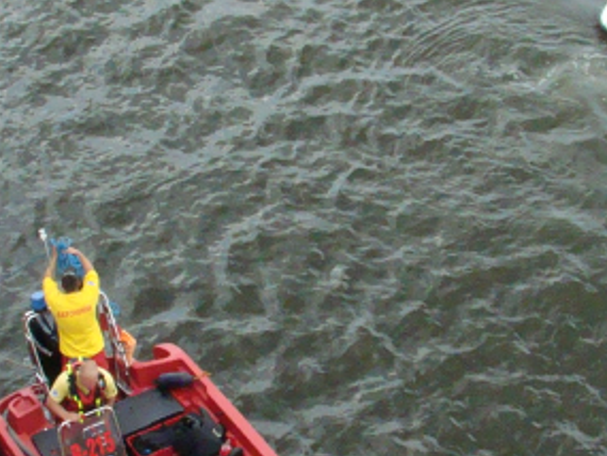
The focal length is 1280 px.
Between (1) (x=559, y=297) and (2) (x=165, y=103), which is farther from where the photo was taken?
(2) (x=165, y=103)

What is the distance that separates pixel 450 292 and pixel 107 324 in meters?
4.36

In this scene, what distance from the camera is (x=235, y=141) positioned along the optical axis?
57.2ft

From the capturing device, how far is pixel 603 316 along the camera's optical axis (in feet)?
48.9

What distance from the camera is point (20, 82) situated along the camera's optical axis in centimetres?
1852

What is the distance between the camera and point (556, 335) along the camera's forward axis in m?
14.7

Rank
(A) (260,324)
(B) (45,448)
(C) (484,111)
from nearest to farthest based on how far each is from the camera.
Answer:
(B) (45,448), (A) (260,324), (C) (484,111)

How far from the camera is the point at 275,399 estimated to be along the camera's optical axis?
46.1 ft

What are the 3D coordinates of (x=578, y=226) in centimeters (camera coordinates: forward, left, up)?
(1608, -345, 1)

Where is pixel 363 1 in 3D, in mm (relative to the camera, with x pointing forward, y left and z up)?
(19956, -925, 3513)

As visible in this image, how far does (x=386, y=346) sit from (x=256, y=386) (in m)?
1.59

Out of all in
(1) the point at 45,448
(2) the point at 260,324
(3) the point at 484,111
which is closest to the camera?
(1) the point at 45,448

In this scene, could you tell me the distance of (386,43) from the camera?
62.8 ft

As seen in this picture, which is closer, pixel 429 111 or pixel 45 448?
pixel 45 448

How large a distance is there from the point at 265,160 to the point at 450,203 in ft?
8.41

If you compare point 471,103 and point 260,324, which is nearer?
point 260,324

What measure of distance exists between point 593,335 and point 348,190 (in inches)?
150

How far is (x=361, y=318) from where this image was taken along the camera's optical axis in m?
14.9

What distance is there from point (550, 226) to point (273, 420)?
15.1 feet

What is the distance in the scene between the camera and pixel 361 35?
1931 cm

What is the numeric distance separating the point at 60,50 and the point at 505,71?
6.56 metres

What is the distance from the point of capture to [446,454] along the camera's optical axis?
1341 centimetres

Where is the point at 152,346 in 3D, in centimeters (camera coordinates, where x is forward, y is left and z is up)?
(1421, 169, -132)
